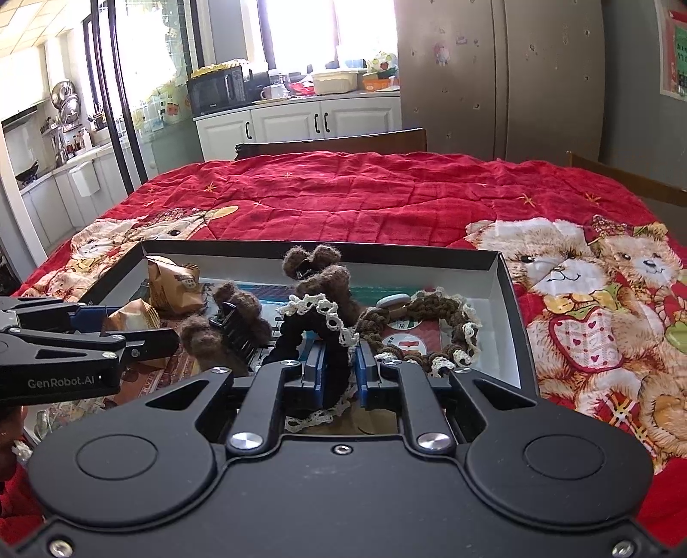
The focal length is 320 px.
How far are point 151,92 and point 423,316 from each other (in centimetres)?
218.8

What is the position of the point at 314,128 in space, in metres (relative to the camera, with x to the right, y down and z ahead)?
(-0.148, -0.793, 1.667)

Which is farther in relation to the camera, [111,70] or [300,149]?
[111,70]

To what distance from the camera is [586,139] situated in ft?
3.201

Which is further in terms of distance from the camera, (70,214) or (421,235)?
(70,214)

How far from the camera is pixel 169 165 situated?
181.4 centimetres

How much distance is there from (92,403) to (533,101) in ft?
4.822

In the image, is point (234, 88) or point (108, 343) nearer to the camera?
point (108, 343)

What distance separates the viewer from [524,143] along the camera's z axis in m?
1.088

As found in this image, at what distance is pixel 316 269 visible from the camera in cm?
19.4

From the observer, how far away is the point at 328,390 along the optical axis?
0.148 m

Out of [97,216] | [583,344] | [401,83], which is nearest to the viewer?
[583,344]

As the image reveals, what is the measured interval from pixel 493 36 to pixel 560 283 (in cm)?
119.9

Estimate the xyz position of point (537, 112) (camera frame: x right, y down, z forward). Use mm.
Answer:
(791, -637, 1000)

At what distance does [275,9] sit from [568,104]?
1955 mm

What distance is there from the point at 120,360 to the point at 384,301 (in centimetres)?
15.6

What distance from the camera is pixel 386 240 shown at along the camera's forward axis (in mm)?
301

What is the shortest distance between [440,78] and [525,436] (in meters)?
1.324

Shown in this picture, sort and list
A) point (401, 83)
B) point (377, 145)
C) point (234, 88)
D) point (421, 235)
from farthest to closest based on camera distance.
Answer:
point (234, 88) → point (401, 83) → point (377, 145) → point (421, 235)

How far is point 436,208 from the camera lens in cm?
34.3

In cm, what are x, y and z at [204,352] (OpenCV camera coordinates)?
(-7.0, 4.2, 14.9)

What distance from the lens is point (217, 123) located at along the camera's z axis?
70.37 inches

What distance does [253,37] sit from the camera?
5.722 ft
